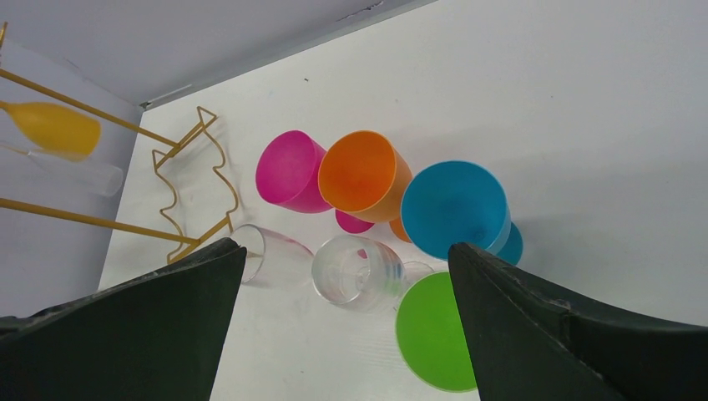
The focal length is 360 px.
Which is at a greater distance from the camera, the point at (323,110) or the point at (585,144)? point at (323,110)
How far off is the point at (440,362) from whoever took this picture in inches? 10.1
The point at (543,341) vs the point at (471,67): is the first one farther from the camera? Reply YES or NO. NO
Taking depth into account, what's the distance between the point at (183,285) and the point at (22,87) in inches? 37.5
How far do you reckon the point at (471,67) is from the point at (585,144) in inches? 7.3
Estimate the camera's range to the point at (183,285). Use inches. 3.7
